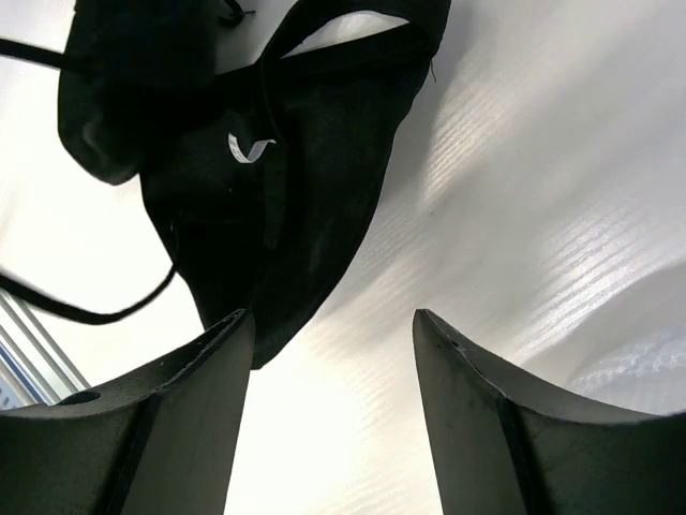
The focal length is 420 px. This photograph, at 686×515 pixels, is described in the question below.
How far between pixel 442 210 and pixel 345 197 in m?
0.04

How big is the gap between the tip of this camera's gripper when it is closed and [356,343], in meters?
0.08

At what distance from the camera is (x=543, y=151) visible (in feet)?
0.54

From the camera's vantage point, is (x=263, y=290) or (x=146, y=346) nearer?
(x=263, y=290)

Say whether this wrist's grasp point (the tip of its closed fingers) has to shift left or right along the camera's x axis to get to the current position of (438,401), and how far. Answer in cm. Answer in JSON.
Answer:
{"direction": "right", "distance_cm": 2.9}

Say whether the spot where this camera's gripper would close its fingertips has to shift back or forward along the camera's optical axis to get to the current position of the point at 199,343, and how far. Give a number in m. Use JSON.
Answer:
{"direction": "back", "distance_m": 0.042}

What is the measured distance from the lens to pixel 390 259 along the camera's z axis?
203 millimetres

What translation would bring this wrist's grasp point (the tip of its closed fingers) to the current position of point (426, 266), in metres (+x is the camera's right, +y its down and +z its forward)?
(0.043, -0.018, 0.048)

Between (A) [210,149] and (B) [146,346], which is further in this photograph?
(B) [146,346]

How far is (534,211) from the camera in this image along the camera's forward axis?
0.17 m

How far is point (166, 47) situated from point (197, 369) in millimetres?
148

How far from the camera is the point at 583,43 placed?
14.9cm

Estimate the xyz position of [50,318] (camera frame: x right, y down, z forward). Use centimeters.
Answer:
(-23.5, 4.6, 33.5)

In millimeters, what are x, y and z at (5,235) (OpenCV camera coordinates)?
(-264, -20, 325)

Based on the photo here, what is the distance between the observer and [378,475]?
0.25 meters

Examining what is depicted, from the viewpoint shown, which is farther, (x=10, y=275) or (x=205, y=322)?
(x=10, y=275)

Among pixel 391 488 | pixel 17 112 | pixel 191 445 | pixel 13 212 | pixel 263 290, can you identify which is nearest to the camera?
pixel 191 445

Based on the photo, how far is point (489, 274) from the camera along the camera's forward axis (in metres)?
0.19

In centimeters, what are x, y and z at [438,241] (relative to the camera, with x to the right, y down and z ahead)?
(4.4, -0.9, 19.2)

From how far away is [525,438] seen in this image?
61 mm

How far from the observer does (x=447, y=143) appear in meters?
0.18

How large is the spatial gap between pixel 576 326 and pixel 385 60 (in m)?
0.14

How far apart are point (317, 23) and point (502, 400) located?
6.80 inches

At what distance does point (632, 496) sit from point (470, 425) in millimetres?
43

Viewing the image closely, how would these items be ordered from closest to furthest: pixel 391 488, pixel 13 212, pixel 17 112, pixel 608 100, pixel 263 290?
pixel 608 100 → pixel 263 290 → pixel 391 488 → pixel 17 112 → pixel 13 212

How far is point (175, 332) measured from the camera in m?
0.28

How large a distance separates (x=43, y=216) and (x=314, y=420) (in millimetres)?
241
